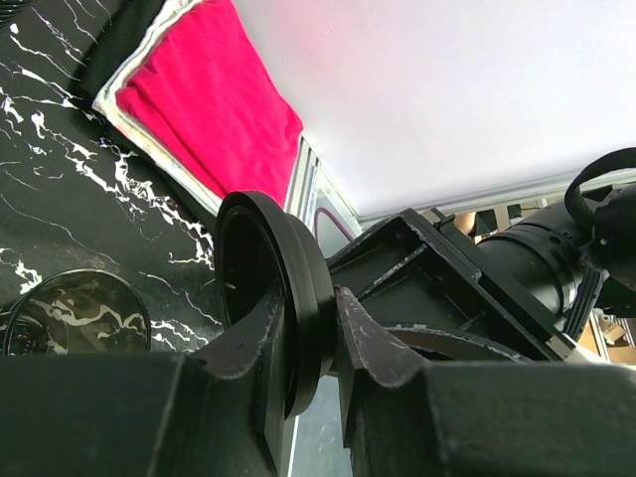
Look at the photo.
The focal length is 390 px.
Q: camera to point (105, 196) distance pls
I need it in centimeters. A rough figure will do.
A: 36 cm.
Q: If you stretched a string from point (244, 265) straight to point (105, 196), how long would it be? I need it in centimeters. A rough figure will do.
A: 25 cm.
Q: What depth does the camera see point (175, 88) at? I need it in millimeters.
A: 402 mm.
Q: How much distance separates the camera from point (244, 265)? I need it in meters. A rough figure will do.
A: 0.18 m.
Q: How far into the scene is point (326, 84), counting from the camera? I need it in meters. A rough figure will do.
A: 0.64 m.
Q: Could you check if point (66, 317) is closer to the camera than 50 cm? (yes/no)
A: Yes.
